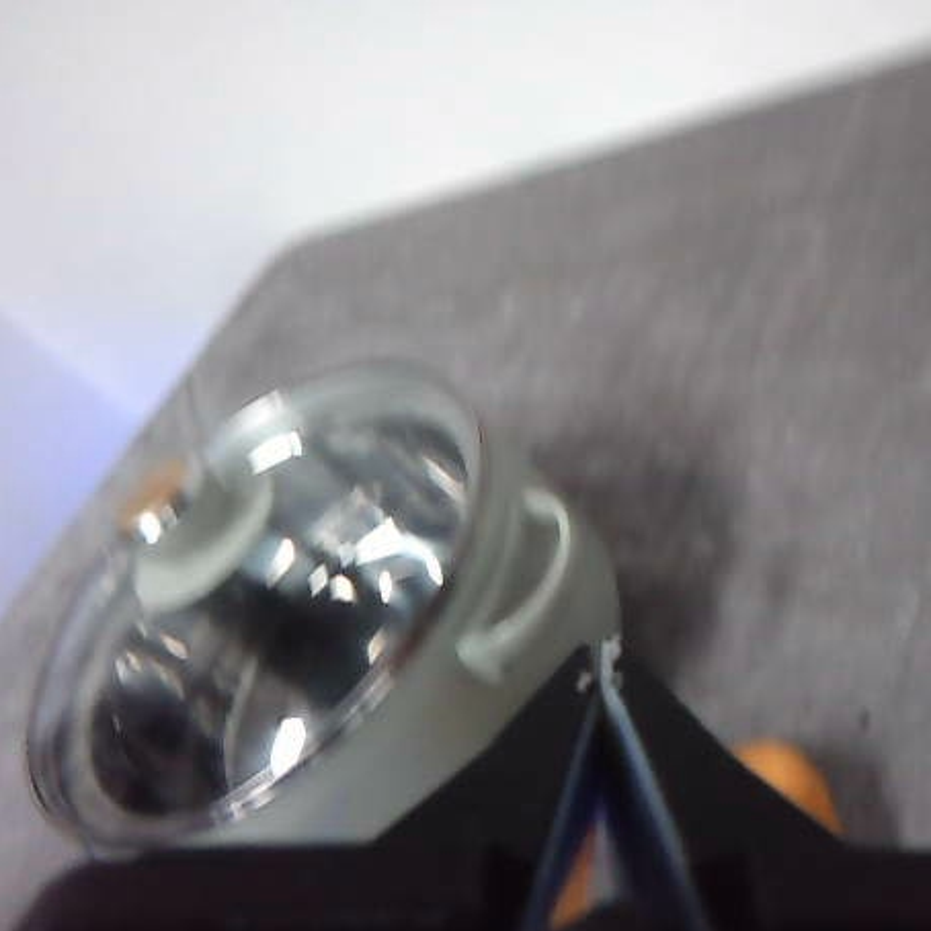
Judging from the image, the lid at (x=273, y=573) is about 23.1 cm long.
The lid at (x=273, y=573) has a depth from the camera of 49.0 cm.
